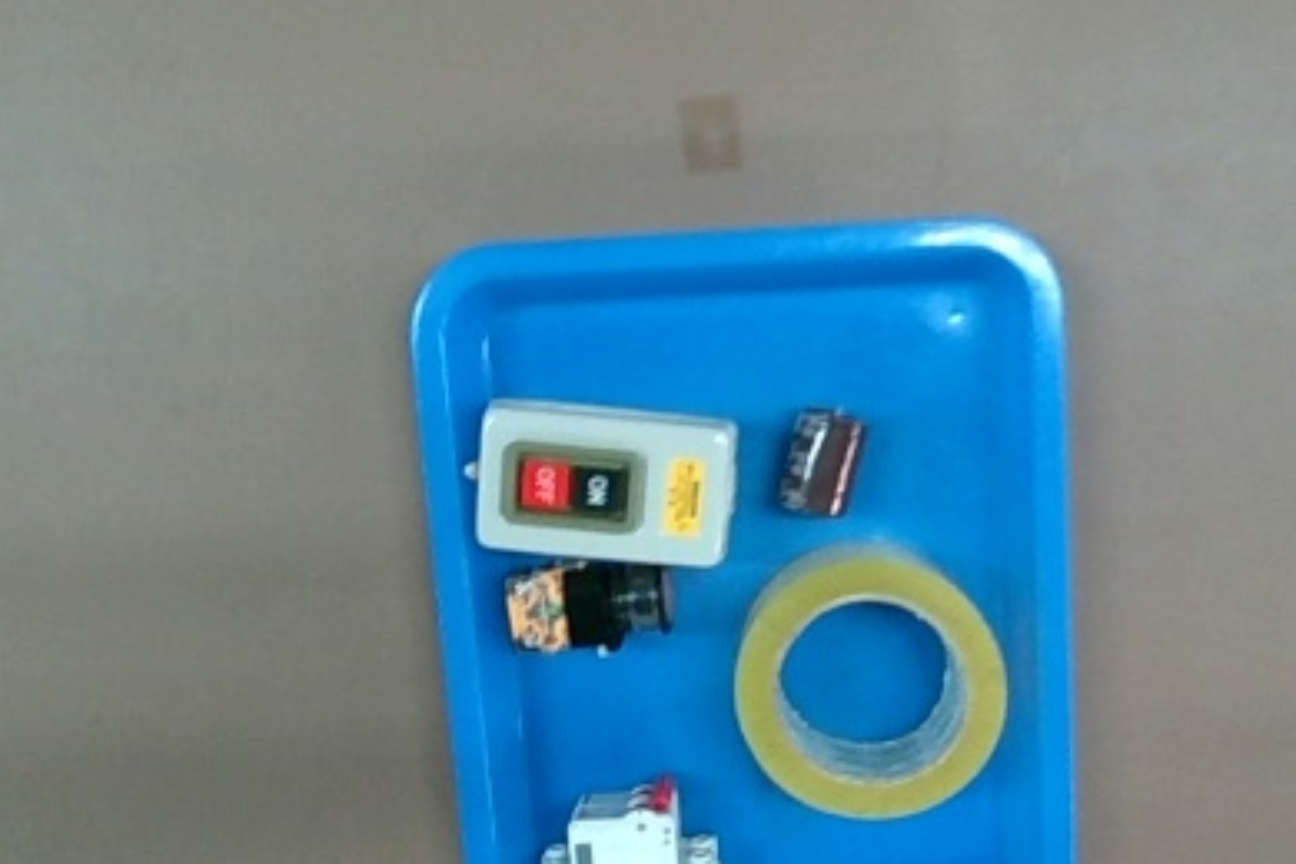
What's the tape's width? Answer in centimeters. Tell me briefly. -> roughly 11.0 cm
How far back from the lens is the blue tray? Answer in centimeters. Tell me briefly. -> The depth is 55.1 cm.
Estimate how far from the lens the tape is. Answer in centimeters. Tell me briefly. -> 53.9 cm, roughly.
